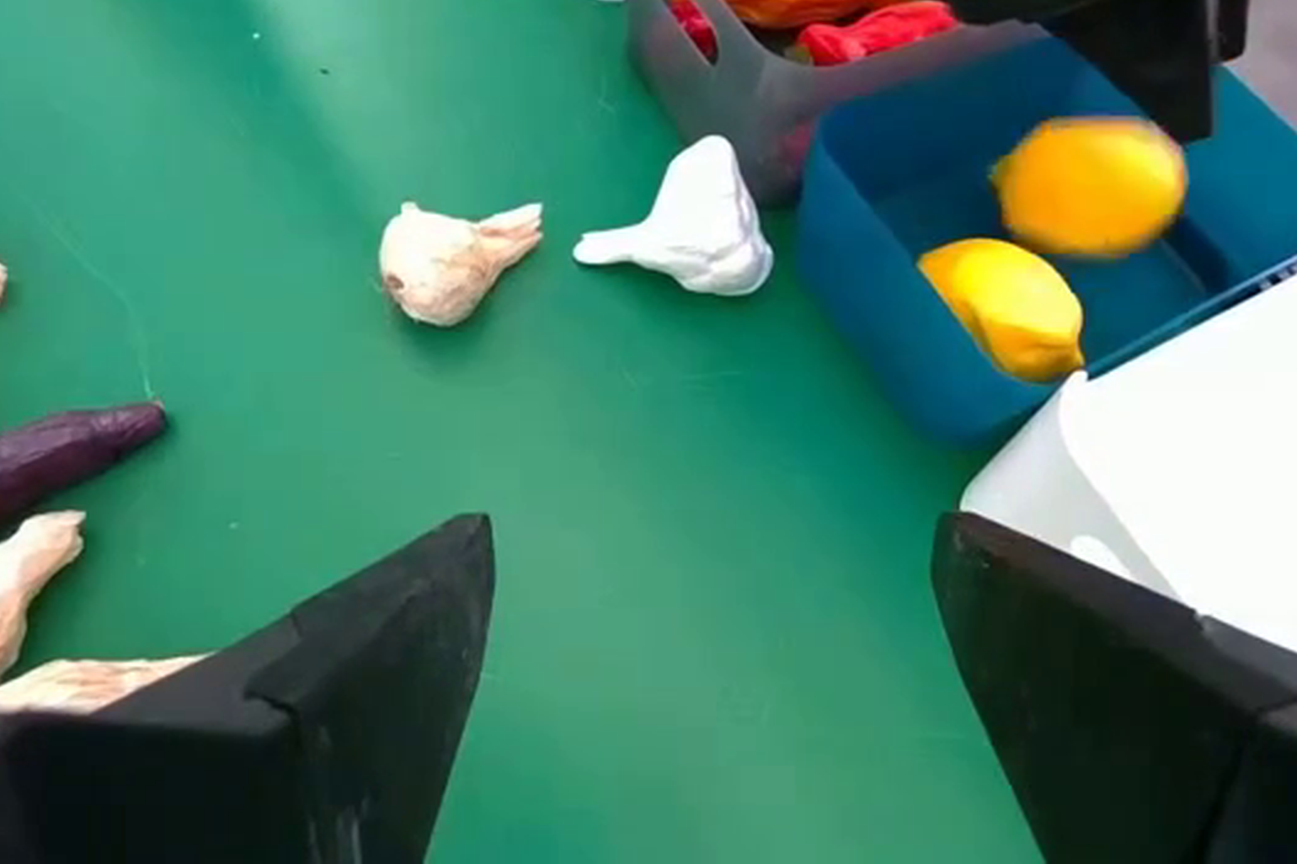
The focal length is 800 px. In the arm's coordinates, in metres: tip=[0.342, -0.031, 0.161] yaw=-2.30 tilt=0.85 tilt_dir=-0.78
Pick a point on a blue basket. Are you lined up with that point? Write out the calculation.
Blue basket: pixel (1241, 212)
Spot straight below the gripper: (637, 717)
Gap right in the image ≈ 0.254 m
Gap up in the image ≈ 0.202 m
Image right, in the arm's axes = (cos(yaw), sin(yaw)) = (cos(-2.30), sin(-2.30)) = (-0.666, -0.746)
Image up, in the arm's axes = (-sin(yaw), cos(yaw)) = (0.746, -0.666)
Move = gap right * image right + gap up * image up = 0.254 * (-0.666, -0.746) + 0.202 * (0.746, -0.666) = (-0.018, -0.324) m
New position = tip + move = (0.342, -0.031) + (-0.018, -0.324) = (0.324, -0.355) m
Length of the move = sqrt((-0.018)^2 + (-0.324)^2) = 0.324 m
Lined up (within 0.02 m)? 0.324 >= 0.02, so no
